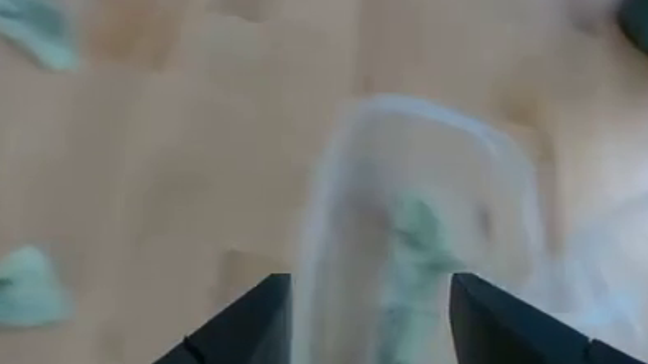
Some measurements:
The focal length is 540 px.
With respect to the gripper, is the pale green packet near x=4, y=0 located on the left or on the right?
Left

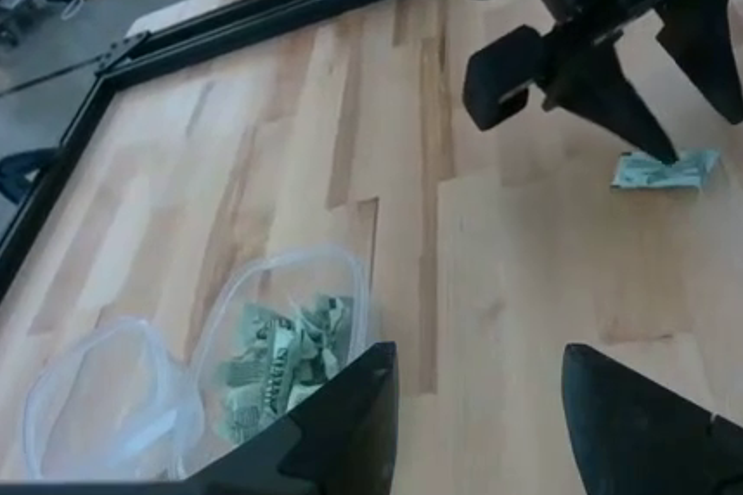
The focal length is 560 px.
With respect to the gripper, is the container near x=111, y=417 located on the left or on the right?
Left

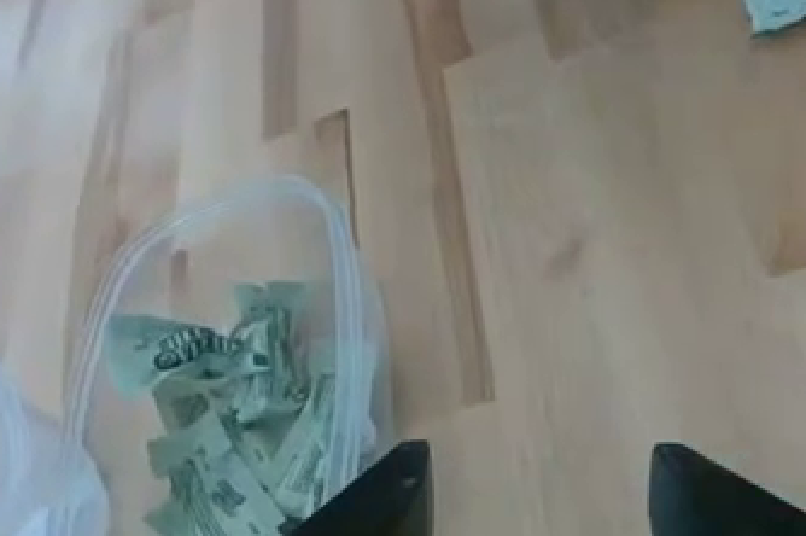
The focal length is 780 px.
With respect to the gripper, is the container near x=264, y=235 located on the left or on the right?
Left

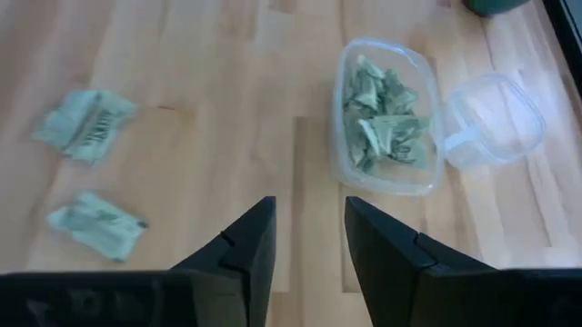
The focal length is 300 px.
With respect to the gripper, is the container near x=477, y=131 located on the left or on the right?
Right

